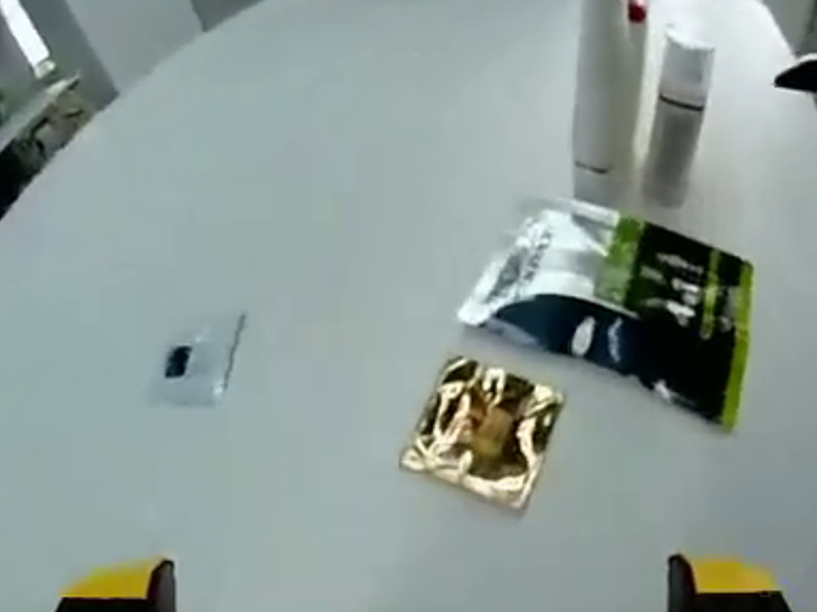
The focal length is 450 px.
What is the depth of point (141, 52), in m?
1.677
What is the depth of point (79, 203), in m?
0.447
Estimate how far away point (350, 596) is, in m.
0.188
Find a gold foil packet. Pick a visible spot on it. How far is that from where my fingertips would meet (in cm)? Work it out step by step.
Where the fingertips would meet: pixel (399, 545), depth ≈ 12.4 cm
Gold foil packet: pixel (481, 438), depth ≈ 21.1 cm
Forward = object depth − fingertip depth = 21.1 − 12.4 = 8.7 cm
Right of the fingertips ≈ 3.7 cm
Down from the fingertips ≈ -1.9 cm
Straight-line distance = √(forward² + right² + down²) = √(8.7² + 3.7² + (-1.9)²) = 9.6 cm
